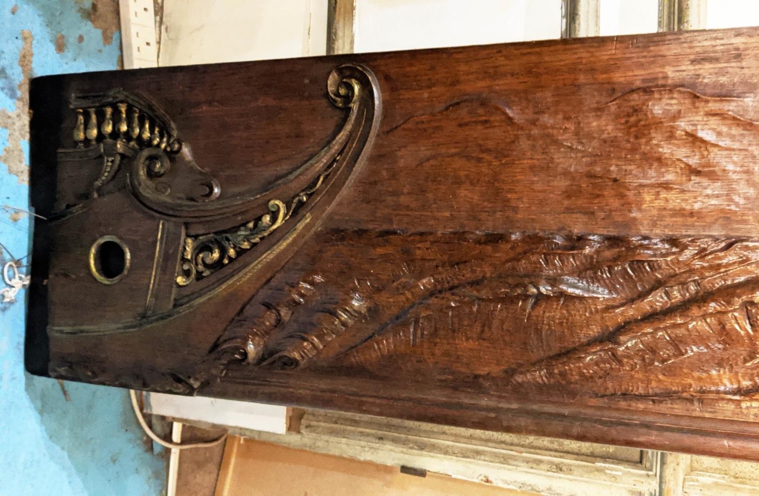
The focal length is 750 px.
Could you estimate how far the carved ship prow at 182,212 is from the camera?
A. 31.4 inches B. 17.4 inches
A
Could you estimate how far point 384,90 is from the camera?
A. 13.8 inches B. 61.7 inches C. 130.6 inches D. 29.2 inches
D
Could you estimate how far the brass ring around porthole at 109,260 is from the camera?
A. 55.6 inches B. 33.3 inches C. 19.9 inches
B
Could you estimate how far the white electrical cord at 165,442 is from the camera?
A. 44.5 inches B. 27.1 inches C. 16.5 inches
A
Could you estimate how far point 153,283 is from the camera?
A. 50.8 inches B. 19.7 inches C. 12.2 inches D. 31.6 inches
D
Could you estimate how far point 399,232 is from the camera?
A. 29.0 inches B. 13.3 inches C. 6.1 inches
A
